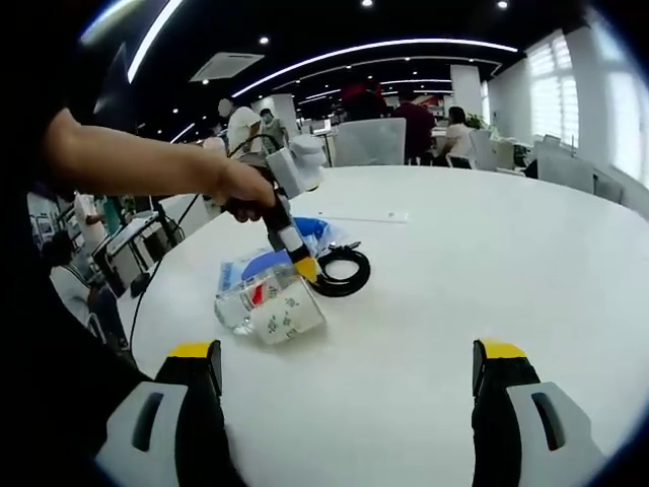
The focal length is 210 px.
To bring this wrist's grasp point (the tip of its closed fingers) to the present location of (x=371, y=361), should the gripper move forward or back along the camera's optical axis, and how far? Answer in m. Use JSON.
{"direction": "forward", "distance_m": 0.107}

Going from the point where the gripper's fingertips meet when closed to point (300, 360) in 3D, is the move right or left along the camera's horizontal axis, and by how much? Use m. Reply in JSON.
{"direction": "left", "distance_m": 0.064}

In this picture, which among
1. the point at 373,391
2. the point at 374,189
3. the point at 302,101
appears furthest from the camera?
the point at 302,101

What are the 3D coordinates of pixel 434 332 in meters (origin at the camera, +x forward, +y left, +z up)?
(0.251, -0.123, -0.111)

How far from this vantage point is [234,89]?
384.3 cm

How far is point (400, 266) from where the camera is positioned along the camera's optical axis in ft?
1.233

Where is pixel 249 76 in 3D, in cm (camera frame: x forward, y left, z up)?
(351.4, 215.7, 404.7)

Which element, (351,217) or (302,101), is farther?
(302,101)

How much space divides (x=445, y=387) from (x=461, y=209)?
1.603 feet

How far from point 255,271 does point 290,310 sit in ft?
0.641

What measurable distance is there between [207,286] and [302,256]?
289 millimetres

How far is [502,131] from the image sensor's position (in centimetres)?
327.7

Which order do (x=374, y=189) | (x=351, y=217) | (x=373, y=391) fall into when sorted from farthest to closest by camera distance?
1. (x=374, y=189)
2. (x=351, y=217)
3. (x=373, y=391)

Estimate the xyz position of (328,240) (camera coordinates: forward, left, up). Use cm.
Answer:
(45.3, 2.8, 1.6)

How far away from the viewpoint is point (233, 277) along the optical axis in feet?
1.348

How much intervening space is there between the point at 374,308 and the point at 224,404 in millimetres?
254

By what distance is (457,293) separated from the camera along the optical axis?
29.7 centimetres

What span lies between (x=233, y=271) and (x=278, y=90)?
6365 millimetres

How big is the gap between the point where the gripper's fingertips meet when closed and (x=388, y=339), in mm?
152

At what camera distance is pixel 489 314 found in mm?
249

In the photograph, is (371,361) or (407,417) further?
(371,361)

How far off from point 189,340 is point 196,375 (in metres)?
0.319

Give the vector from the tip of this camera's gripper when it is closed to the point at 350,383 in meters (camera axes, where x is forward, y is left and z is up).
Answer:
(0.087, 0.001, -0.100)

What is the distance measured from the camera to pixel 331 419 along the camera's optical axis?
178 millimetres

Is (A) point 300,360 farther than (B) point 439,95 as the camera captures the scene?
No

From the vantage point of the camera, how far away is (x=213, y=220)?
31.07 inches

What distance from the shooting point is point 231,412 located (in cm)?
18.2
